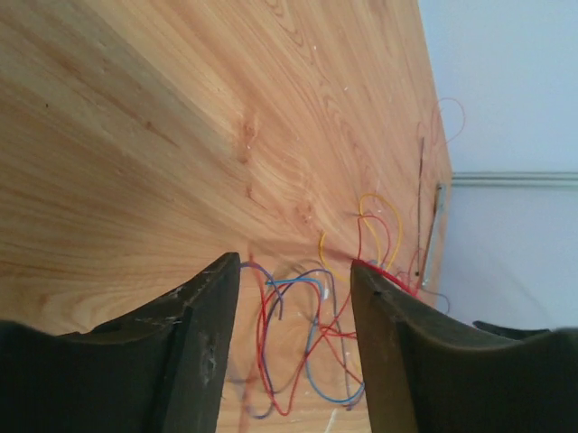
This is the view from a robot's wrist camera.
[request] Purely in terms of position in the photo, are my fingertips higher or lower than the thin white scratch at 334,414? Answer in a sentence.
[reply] The fingertips are higher in the photo.
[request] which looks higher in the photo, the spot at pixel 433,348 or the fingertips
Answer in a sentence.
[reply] The fingertips are higher in the photo.
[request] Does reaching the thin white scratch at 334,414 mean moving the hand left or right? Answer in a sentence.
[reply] In the photo, the thin white scratch at 334,414 is found to the right of the gripper.
